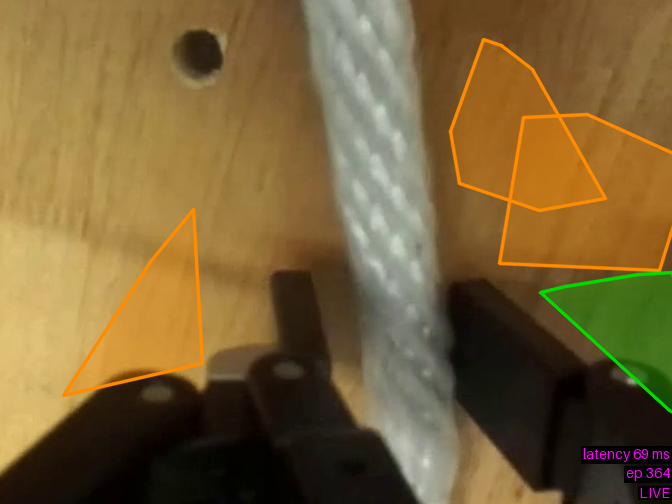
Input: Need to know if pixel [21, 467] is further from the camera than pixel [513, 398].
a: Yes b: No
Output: b: No
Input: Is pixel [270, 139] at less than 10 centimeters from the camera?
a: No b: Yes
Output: a: No
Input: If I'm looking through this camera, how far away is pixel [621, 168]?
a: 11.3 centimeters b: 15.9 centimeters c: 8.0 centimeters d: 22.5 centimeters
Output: b: 15.9 centimeters
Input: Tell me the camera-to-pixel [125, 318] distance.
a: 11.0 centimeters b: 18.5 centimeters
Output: b: 18.5 centimeters
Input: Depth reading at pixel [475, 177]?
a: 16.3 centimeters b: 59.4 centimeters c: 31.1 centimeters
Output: a: 16.3 centimeters
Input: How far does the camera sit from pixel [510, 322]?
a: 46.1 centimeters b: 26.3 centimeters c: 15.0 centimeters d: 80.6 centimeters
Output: c: 15.0 centimeters
